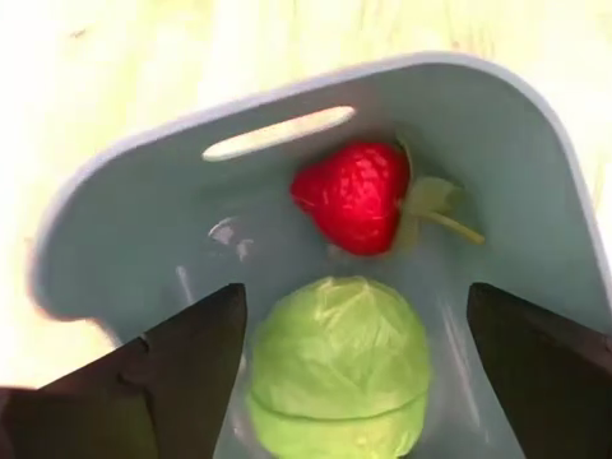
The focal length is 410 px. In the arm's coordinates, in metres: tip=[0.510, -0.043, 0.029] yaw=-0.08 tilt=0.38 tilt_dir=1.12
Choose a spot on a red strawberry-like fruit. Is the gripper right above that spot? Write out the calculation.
Red strawberry-like fruit: at (352, 196)
Where the gripper would land: (361, 305)
Error right in the image ≈ -0.003 m
Error up in the image ≈ 0.029 m
Image right, in the arm's axes = (cos(yaw), sin(yaw)) = (cos(-0.08), sin(-0.08)) = (0.997, -0.080)
Image up, in the arm's axes = (-sin(yaw), cos(yaw)) = (0.080, 0.997)
Move = error right * image right + error up * image up = -0.003 * (0.997, -0.080) + 0.029 * (0.080, 0.997) = (-0.001, 0.029) m
New position = tip + move = (0.510, -0.043) + (-0.001, 0.029) = (0.509, -0.014) m
Distance to move = sqrt((-0.001)^2 + 0.029^2) = 0.029 m
Lined up (within 0.02 m)? 0.029 >= 0.02, so no
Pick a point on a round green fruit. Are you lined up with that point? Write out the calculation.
Round green fruit: at (339, 351)
Where the gripper would land: (361, 305)
Error right in the image ≈ -0.008 m
Error up in the image ≈ -0.007 m
Image right, in the arm's axes = (cos(yaw), sin(yaw)) = (cos(-0.08), sin(-0.08)) = (0.997, -0.080)
Image up, in the arm's axes = (-sin(yaw), cos(yaw)) = (0.080, 0.997)
Move = error right * image right + error up * image up = -0.008 * (0.997, -0.080) + (-0.007) * (0.080, 0.997) = (-0.009, -0.006) m
New position = tip + move = (0.510, -0.043) + (-0.009, -0.006) = (0.501, -0.049) m
Distance to move = sqrt((-0.009)^2 + (-0.006)^2) = 0.011 m
Lined up (within 0.02 m)? 0.011 < 0.02, so yes
